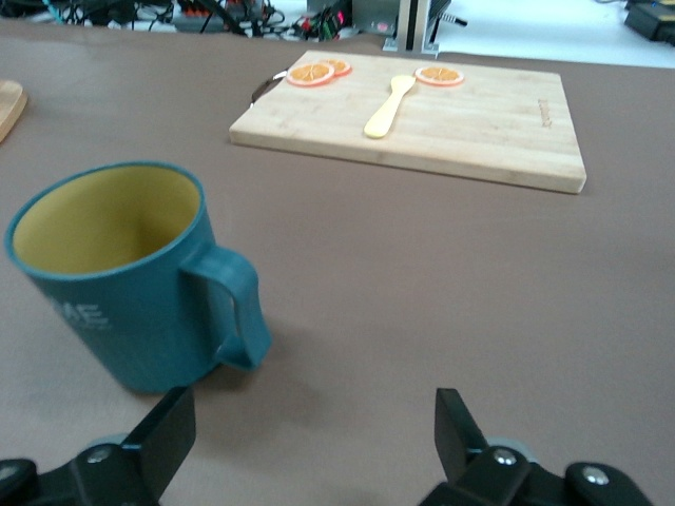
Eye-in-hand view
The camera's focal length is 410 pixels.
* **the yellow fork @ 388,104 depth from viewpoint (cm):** 42.4
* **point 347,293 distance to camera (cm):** 27.1
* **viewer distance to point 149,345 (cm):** 19.0
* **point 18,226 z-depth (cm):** 17.7
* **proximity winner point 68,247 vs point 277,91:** point 68,247
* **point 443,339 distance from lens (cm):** 24.4
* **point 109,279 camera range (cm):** 15.7
